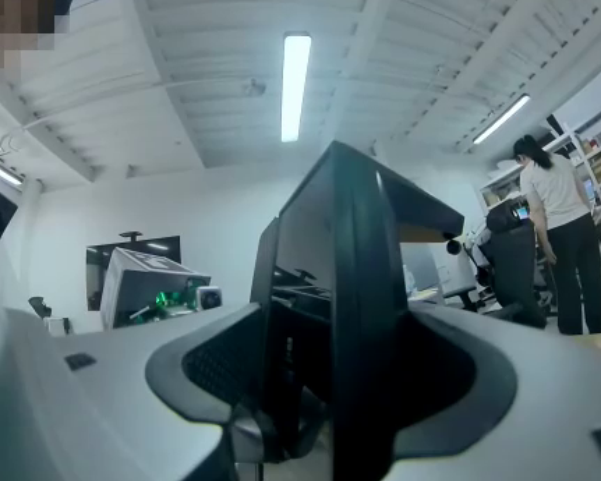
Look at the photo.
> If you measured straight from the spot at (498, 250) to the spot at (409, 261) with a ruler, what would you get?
1.09 m
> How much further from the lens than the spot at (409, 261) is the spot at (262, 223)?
0.56 m
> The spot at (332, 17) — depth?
1.07 m
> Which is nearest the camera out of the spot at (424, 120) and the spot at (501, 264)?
the spot at (501, 264)
